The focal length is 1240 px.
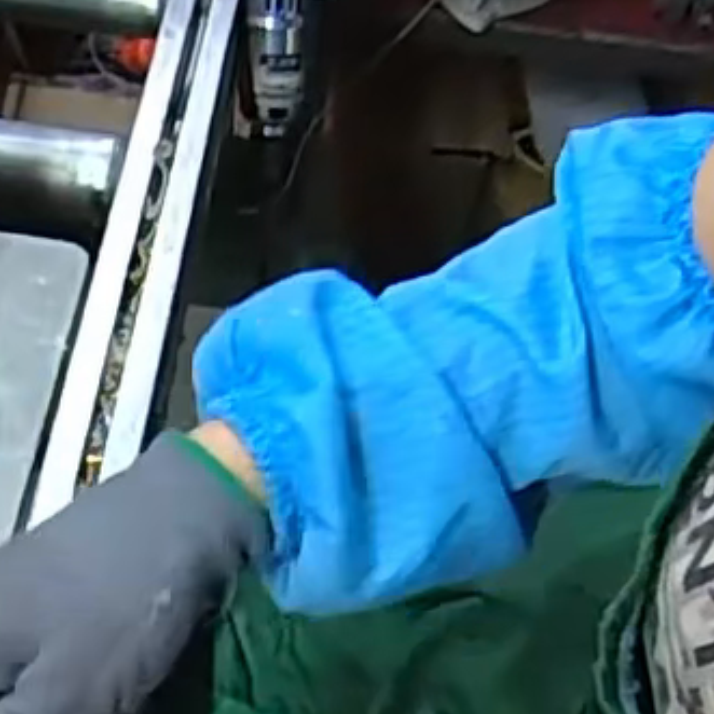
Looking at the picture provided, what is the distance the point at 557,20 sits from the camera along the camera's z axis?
1268mm

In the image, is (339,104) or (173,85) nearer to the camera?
(173,85)

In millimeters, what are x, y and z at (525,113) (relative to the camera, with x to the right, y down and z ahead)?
(186, -270, 1380)

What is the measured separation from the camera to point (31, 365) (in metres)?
0.54

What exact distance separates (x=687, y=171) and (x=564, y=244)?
4.5cm

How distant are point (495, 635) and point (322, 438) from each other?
0.22 m

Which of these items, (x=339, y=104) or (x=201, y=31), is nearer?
(x=201, y=31)

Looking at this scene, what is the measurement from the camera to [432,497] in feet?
1.32

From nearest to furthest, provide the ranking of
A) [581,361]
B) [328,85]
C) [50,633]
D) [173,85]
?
[50,633], [581,361], [173,85], [328,85]

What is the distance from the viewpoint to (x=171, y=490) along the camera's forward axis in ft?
1.28

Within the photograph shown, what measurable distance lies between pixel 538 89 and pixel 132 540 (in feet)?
3.53

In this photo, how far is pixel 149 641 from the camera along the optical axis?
14.58 inches

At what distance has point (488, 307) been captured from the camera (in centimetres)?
41.3

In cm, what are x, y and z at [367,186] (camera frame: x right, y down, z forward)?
(1.2, -19.4, 141.1)

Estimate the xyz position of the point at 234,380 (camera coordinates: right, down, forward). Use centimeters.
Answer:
(-4.0, 0.8, 40.8)

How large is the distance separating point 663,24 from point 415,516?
996 mm

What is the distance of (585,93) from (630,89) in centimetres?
4.8

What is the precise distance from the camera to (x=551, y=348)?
403 millimetres

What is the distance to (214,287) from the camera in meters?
1.36

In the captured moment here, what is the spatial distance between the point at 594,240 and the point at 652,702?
0.14 metres

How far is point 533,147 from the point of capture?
1.41 meters

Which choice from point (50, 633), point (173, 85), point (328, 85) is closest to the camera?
point (50, 633)

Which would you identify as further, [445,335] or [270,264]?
[270,264]
